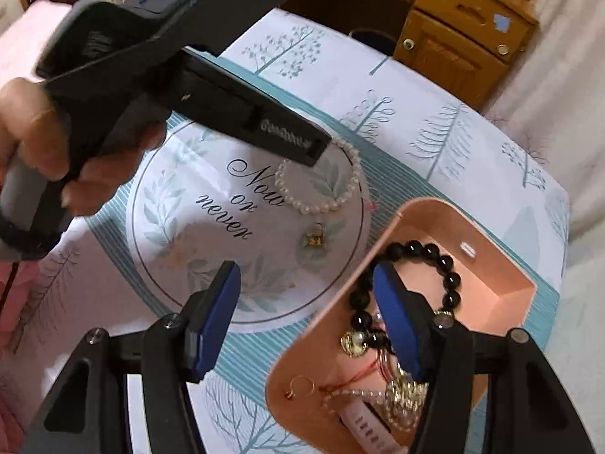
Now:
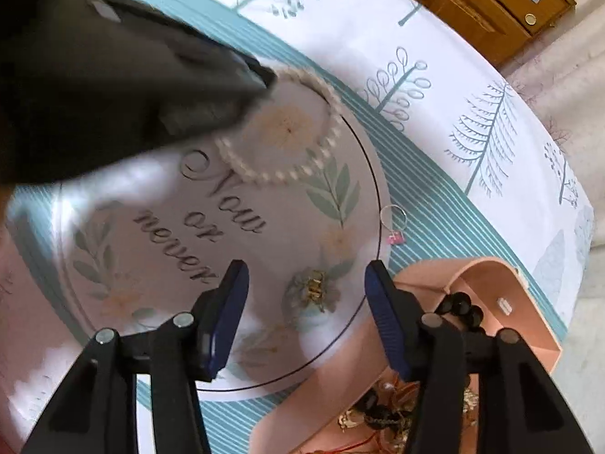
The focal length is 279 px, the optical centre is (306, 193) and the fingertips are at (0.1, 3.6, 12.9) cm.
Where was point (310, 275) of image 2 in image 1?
[315, 232]
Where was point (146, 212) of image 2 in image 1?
[205, 196]
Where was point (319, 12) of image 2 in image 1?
[313, 71]
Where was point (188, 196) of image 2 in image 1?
[234, 186]
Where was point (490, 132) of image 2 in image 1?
[446, 139]
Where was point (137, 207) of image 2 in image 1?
[198, 193]
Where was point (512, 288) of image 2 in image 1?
[469, 232]
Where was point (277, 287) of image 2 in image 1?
[293, 241]
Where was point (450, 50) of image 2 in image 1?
[412, 87]
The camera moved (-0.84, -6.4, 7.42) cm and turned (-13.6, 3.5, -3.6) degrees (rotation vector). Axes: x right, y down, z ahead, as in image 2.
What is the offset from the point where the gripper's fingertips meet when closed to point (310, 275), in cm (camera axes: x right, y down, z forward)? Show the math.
Same point in image 1: (315, 232)
Lens distortion: small
Without the rotation = (315, 232) rotated by (13.6, -3.5, 3.6) degrees = (298, 165)
Parallax in y = 165 - 275 = -110 px
Pixels from centre = 165 - 193 = -28 px
Depth = (focal length · move down - pixels from centre · move ahead) / parallax = (279 · (-6.4) - (-28) · 7.42) / (-110) = (-1785.6 - (-207.76)) / (-110) = -1577.84 / (-110) = 14.3 cm
Right of the camera ≈ 0.2 cm
Down from the camera ≈ 4.4 cm
From the fingertips = (right, down, depth) - fingertips = (0.2, 4.4, 14.3) - (0.1, 3.6, 12.9) = (0.1, 0.8, 1.4) cm
Between the fingers? maybe
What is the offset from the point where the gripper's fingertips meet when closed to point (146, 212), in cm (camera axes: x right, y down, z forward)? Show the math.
Same point in image 1: (205, 196)
Lens distortion: large, but it has little effect on this depth
Without the rotation = (205, 196) rotated by (13.6, -3.5, 3.6) degrees = (184, 121)
Parallax in y = 121 - 212 = -91 px
Pixels from centre = 121 - 193 = -72 px
Depth = (focal length · move down - pixels from centre · move ahead) / parallax = (279 · (-6.4) - (-72) · 7.42) / (-91) = (-1785.6 - (-534.24)) / (-91) = -1251.36 / (-91) = 13.8 cm
Right of the camera ≈ -9.0 cm
Down from the camera ≈ 1.1 cm
From the fingertips = (right, down, depth) - fingertips = (-9.0, 1.1, 13.8) - (0.1, 3.6, 12.9) = (-9.1, -2.5, 0.9) cm
Between the fingers? no
